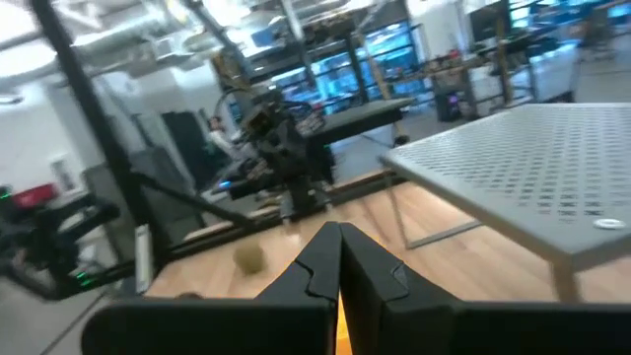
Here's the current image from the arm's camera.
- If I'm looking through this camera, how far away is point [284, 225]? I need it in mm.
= 757
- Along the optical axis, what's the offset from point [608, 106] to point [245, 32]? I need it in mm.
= 4259
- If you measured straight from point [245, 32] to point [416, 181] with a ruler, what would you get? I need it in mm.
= 4896
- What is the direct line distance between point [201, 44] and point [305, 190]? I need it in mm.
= 4973
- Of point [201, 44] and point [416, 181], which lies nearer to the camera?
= point [416, 181]
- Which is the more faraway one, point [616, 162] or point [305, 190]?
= point [305, 190]
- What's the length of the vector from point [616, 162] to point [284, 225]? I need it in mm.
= 619
